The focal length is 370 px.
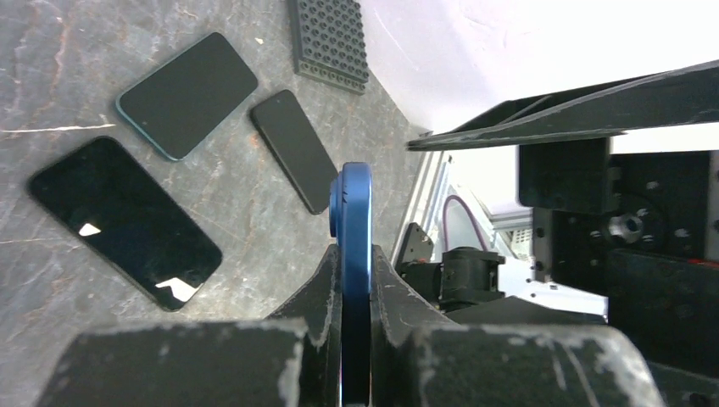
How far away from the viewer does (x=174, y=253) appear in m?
0.32

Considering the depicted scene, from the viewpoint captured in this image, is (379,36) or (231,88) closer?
(231,88)

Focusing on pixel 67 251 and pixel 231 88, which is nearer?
pixel 67 251

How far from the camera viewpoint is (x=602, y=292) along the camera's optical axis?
19.0 centimetres

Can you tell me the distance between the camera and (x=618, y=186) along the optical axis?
179mm

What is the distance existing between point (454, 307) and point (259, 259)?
248 millimetres

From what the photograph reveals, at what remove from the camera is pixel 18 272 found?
24.6 centimetres

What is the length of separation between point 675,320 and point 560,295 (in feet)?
1.03

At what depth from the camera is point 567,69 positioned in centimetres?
54.2

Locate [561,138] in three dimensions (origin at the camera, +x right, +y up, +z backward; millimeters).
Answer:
(83, 28, -155)

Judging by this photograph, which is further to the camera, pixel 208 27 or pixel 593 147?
pixel 208 27

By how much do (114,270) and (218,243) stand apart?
8.9 cm

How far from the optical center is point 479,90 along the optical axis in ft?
2.02

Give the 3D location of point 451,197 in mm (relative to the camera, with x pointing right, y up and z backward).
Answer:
(170, 13, -726)

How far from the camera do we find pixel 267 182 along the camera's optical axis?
41.0 cm

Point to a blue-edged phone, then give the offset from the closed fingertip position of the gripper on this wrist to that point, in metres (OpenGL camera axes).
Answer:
(355, 223), offset (0.000, 0.014, 0.056)

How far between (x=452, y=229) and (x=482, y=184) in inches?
5.85

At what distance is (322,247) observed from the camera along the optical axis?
1.499 ft
